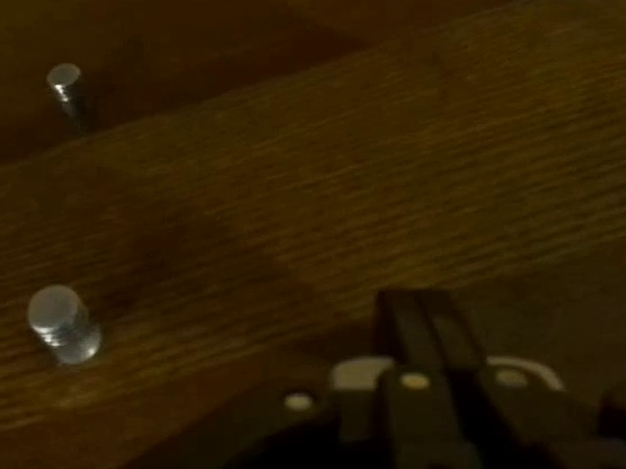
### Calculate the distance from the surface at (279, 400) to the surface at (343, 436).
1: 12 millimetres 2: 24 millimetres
1: 12 millimetres

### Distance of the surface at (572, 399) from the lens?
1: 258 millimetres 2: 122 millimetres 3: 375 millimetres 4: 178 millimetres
2: 122 millimetres

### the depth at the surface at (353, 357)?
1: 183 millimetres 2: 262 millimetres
1: 183 millimetres

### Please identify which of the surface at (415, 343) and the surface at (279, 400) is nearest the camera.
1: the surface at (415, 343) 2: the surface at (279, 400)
2: the surface at (279, 400)

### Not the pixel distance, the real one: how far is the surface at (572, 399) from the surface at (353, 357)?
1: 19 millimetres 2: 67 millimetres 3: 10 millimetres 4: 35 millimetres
2: 67 millimetres

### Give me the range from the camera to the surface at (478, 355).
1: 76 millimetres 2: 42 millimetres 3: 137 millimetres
3: 137 millimetres

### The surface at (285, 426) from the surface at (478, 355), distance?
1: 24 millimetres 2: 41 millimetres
2: 41 millimetres

